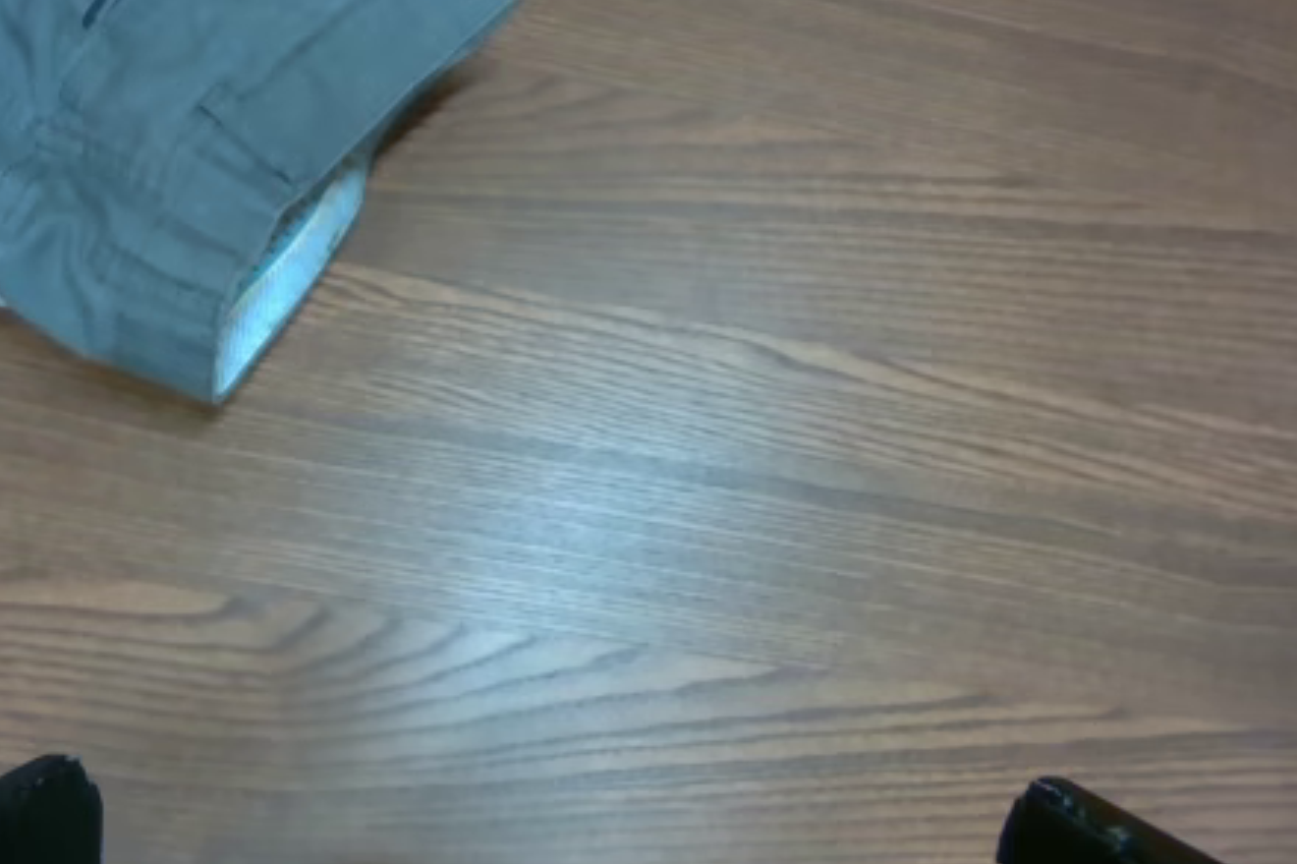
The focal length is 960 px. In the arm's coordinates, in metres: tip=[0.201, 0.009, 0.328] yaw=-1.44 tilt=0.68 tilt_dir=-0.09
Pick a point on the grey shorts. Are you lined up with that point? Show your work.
Grey shorts: pixel (78, 104)
Going straight down, the gripper lands at: (414, 700)
Error right in the image ~ -0.137 m
Error up in the image ~ 0.218 m
Image right, in the arm's axes = (cos(yaw), sin(yaw)) = (cos(-1.44), sin(-1.44)) = (0.130, -0.991)
Image up, in the arm's axes = (-sin(yaw), cos(yaw)) = (0.991, 0.130)
Move = error right * image right + error up * image up = -0.137 * (0.130, -0.991) + 0.218 * (0.991, 0.130) = (0.198, 0.164) m
Goal = tip + move = (0.201, 0.009) + (0.198, 0.164) = (0.399, 0.173) m
Distance to move = sqrt(0.198**2 + 0.164**2) = 0.257 m
Lined up (within 0.02 m)? 0.257 >= 0.02, so no
